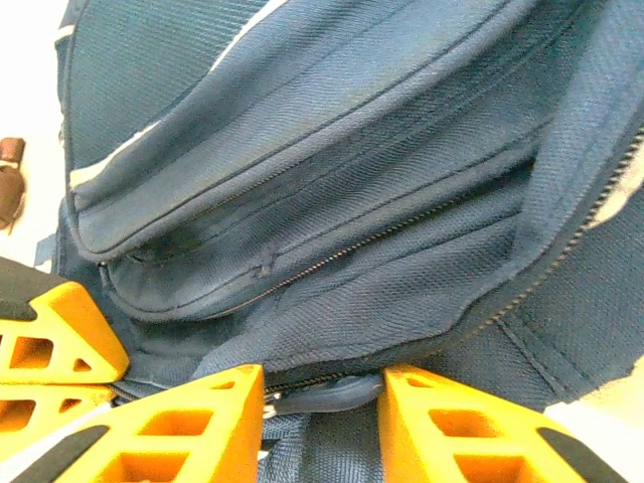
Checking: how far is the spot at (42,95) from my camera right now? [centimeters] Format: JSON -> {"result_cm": 45.6}
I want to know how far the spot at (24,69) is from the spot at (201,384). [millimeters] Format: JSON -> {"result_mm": 624}
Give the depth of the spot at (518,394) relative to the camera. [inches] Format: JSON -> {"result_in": 3.8}
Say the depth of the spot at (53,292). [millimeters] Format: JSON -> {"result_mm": 129}
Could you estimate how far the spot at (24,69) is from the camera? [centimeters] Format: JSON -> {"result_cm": 51.8}
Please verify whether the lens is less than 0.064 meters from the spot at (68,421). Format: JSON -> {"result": false}
